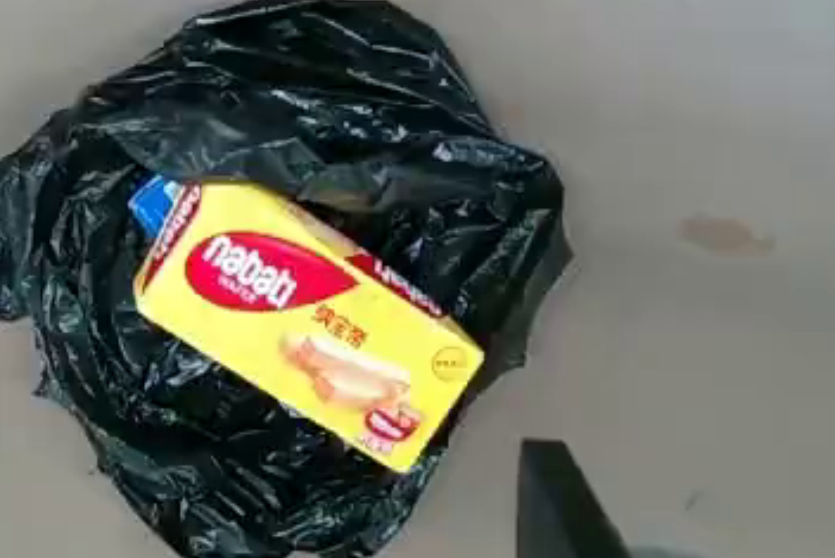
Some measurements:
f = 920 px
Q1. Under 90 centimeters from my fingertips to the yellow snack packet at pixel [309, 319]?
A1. yes

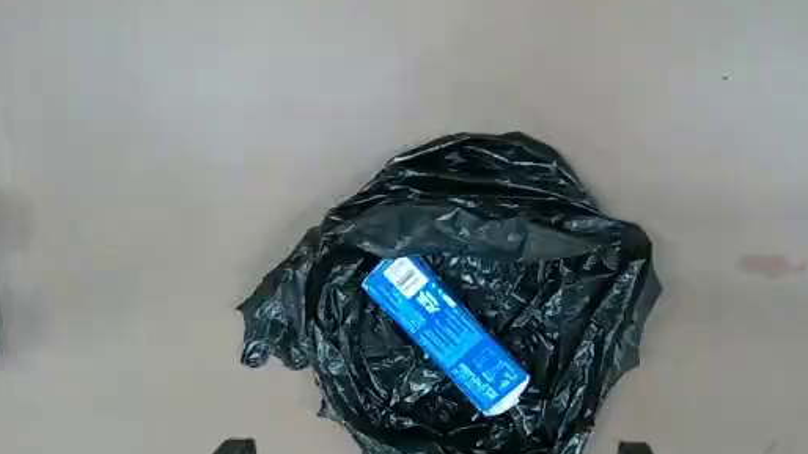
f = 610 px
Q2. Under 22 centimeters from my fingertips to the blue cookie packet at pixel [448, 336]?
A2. no

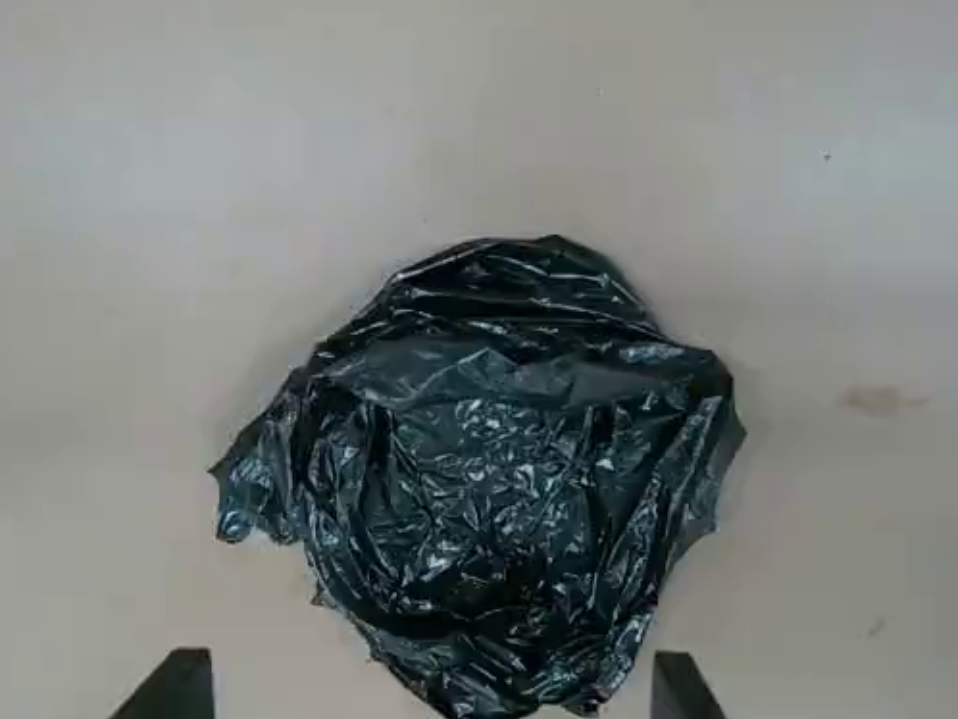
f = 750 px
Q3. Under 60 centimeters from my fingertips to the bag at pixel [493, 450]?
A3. yes

